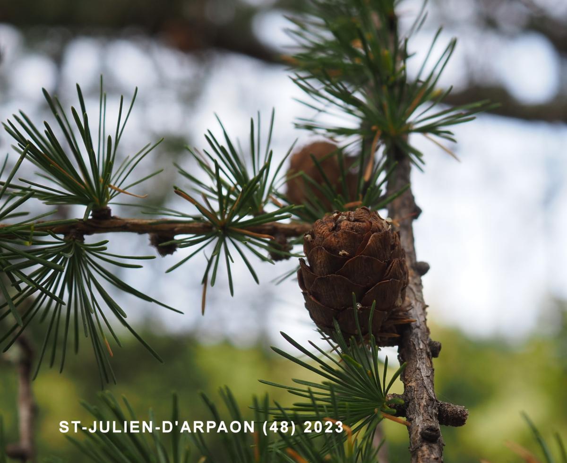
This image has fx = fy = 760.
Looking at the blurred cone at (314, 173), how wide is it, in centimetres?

My estimate is 1.9 centimetres.

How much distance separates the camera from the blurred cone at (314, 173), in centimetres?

Somewhere near 21.0 centimetres.

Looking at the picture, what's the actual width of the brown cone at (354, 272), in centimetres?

roughly 2.1 centimetres

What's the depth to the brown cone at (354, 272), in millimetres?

Looks like 150 millimetres.

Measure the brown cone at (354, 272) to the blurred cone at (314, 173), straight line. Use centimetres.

Around 6.5 centimetres, point to point.

